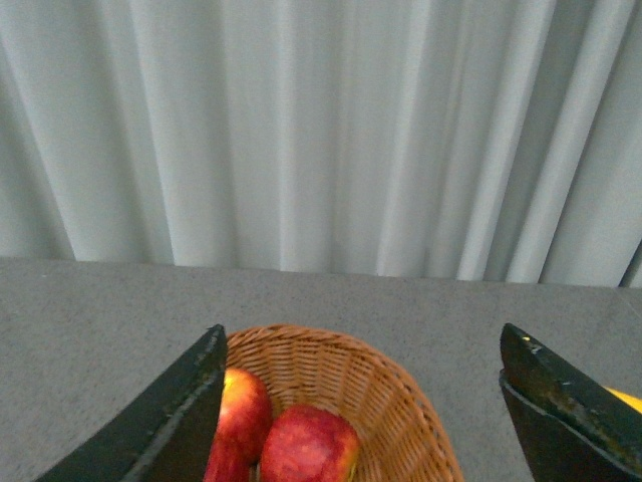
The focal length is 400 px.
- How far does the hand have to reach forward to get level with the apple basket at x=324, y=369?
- The approach depth from the fingertips to the apple basket at x=324, y=369 is about 7.4 inches.
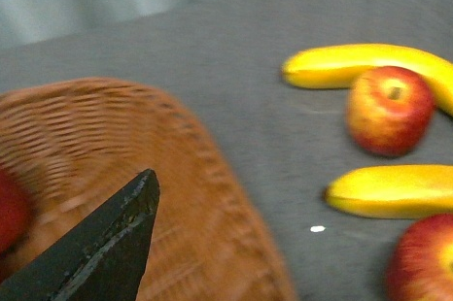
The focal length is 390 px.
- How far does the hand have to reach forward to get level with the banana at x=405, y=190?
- The approach depth from the fingertips to the banana at x=405, y=190 is about 4.7 inches.
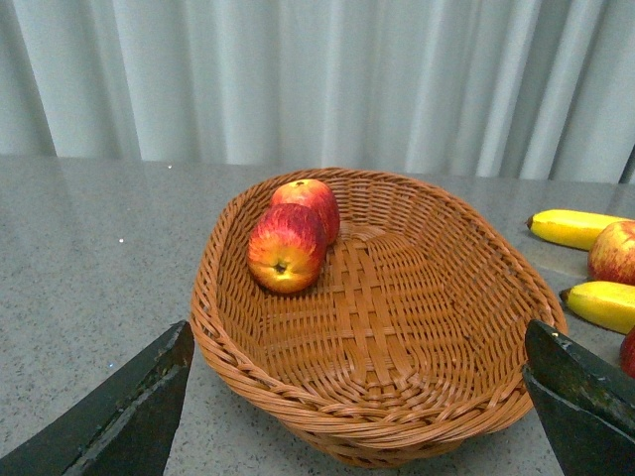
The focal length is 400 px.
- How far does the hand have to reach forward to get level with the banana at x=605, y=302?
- The approach depth from the fingertips to the banana at x=605, y=302 is about 7.0 inches.
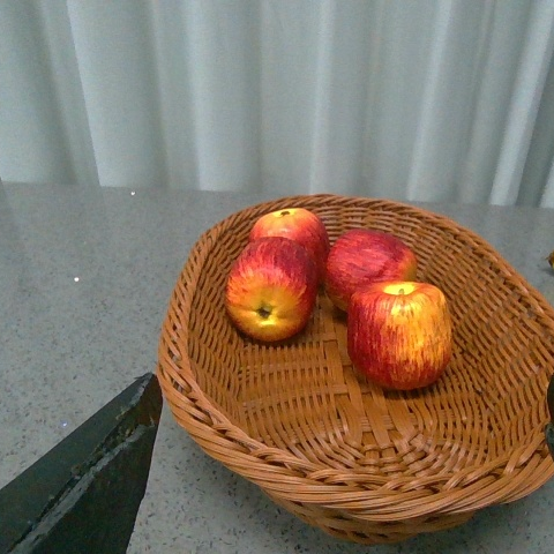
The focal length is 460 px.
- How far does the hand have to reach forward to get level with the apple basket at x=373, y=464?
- The approach depth from the fingertips to the apple basket at x=373, y=464 is about 3.5 inches.
